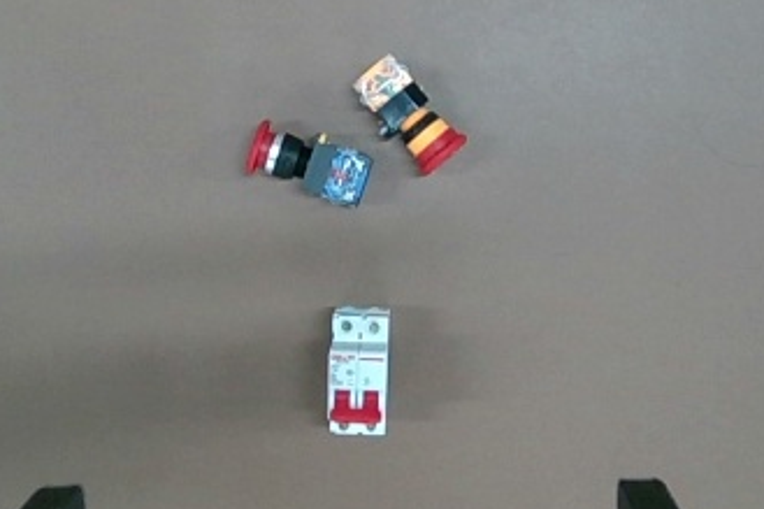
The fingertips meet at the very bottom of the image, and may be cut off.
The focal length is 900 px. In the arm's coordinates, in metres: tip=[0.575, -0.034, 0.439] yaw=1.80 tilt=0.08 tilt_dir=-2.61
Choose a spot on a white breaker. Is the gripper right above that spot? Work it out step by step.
White breaker: at (361, 370)
Where the gripper would land: (405, 233)
Gap right in the picture ~ -0.027 m
Gap up in the picture ~ -0.077 m
Picture right, in the arm's axes = (cos(yaw), sin(yaw)) = (cos(1.80), sin(1.80)) = (-0.227, 0.974)
Picture up, in the arm's axes = (-sin(yaw), cos(yaw)) = (-0.974, -0.227)
Move = gap right * picture right + gap up * picture up = -0.027 * (-0.227, 0.974) + (-0.077) * (-0.974, -0.227) = (0.081, -0.009) m
Target = tip + move = (0.575, -0.034) + (0.081, -0.009) = (0.656, -0.043) m
Distance to move = sqrt(0.081**2 + (-0.009)**2) = 0.081 m
Lined up (within 0.02 m)? 0.081 >= 0.02, so no
